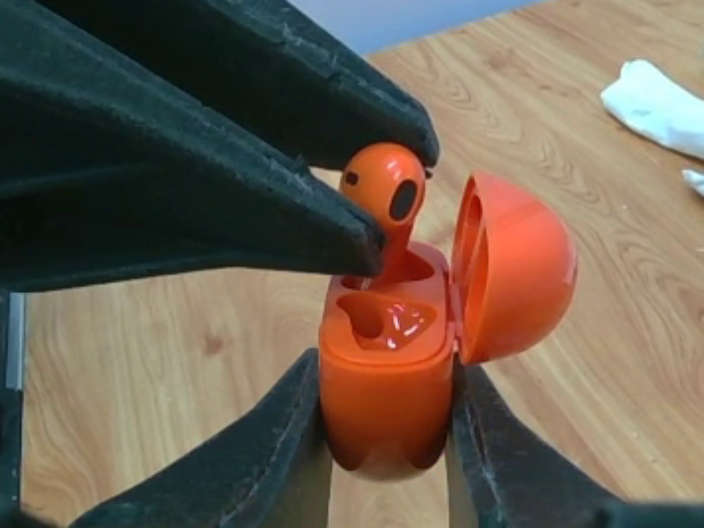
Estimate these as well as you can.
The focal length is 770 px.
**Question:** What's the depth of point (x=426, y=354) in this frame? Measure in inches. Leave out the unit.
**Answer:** 4.3

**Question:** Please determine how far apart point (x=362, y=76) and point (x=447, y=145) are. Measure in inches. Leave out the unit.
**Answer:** 19.4

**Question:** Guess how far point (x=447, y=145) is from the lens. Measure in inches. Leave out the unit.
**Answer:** 23.8

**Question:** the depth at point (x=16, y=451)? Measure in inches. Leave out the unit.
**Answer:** 17.4

